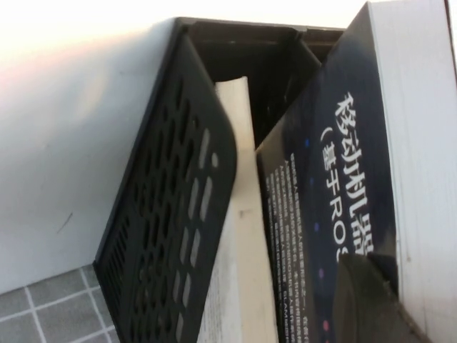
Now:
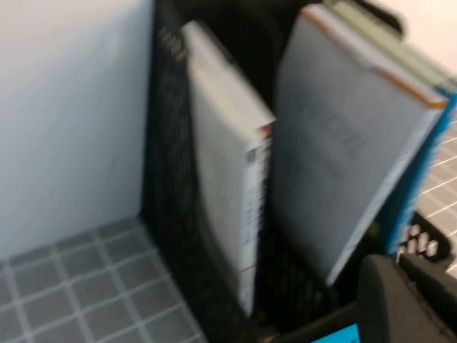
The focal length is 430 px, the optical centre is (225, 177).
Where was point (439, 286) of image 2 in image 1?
on the gripper
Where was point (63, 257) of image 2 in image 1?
out of view
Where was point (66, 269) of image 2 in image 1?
out of view
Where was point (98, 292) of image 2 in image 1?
out of view
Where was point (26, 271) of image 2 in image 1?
out of view
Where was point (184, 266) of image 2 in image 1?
out of view
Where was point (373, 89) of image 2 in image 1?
out of view
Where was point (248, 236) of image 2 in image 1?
out of view
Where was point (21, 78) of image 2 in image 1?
out of view
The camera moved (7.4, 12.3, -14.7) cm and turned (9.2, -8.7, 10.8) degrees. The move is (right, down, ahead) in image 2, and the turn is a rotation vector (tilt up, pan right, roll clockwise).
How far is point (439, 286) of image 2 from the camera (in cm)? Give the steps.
Match in image 1: it moves with the camera, so can't triangulate
Depth ≈ 9.2 cm
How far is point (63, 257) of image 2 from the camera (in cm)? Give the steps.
Match in image 1: out of view, so can't triangulate
Depth ≈ 55.3 cm
